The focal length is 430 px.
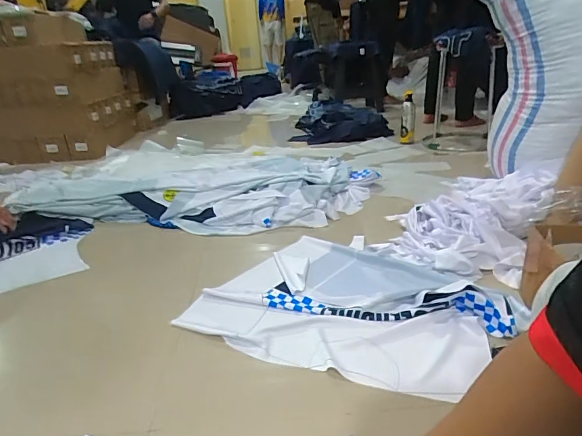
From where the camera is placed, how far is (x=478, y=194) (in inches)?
51.09

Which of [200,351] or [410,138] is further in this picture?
[410,138]

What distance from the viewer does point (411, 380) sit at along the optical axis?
0.687 metres

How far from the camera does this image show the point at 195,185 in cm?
137.2

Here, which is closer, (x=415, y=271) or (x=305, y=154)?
(x=415, y=271)

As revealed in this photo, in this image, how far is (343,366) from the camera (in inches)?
28.19

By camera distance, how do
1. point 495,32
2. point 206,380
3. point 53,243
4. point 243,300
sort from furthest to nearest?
point 495,32, point 53,243, point 243,300, point 206,380

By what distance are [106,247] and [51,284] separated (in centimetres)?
18.3

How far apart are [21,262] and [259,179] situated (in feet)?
2.286

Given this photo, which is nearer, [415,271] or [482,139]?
[415,271]

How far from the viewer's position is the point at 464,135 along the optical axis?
219.1 centimetres

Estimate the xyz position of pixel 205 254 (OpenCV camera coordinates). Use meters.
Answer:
(-0.228, 0.097, 1.142)

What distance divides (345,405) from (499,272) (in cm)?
52.1

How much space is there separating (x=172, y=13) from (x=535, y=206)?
230.1 centimetres

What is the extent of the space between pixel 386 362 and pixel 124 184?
103.3 centimetres

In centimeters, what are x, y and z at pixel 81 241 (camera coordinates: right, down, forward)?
(-57.4, 6.4, 117.0)

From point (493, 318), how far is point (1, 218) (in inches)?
47.96

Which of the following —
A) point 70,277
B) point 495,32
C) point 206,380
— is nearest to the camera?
point 206,380

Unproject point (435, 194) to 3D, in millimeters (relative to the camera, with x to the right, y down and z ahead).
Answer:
(504, -81, 1491)

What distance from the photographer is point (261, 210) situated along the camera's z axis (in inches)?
49.45

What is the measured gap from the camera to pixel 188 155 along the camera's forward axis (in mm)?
1872

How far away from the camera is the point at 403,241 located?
3.541 feet

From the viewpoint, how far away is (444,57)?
8.577 ft
